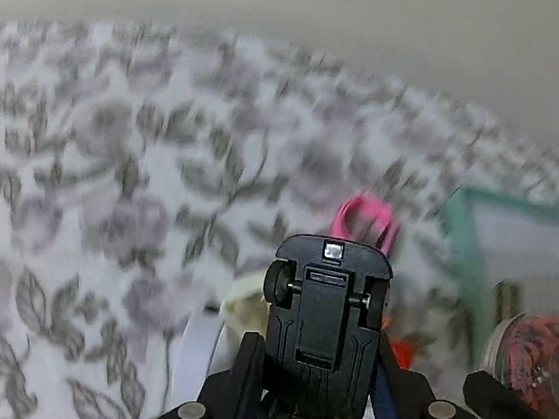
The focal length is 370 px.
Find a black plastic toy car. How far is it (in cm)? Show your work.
Pixel: (322, 347)
Edges: (264, 343), (379, 358)
Span in pixels = √((379 − 264)² + (358 − 343)²) = 116 px
Real span ≈ 3.3 cm
Depth = focal length × real span ÷ span in pixels = 370 × 3.3 ÷ 116 = 10.5 cm
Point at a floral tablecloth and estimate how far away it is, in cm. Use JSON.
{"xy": [14, 227], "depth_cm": 23.4}
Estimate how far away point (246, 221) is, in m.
0.285
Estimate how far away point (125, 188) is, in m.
0.275
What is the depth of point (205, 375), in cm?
18.7
